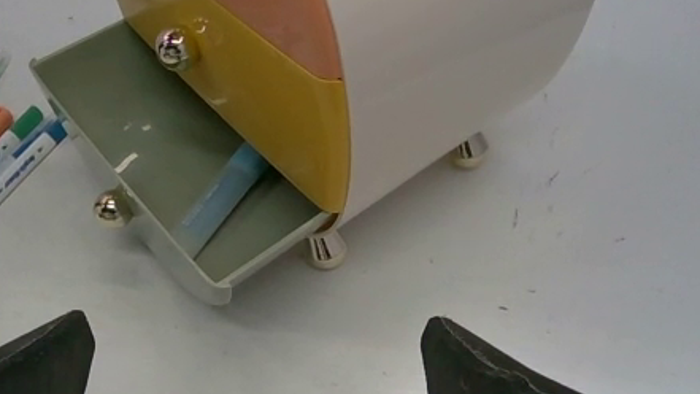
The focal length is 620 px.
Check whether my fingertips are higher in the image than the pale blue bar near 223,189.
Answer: no
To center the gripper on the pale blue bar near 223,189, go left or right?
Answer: left
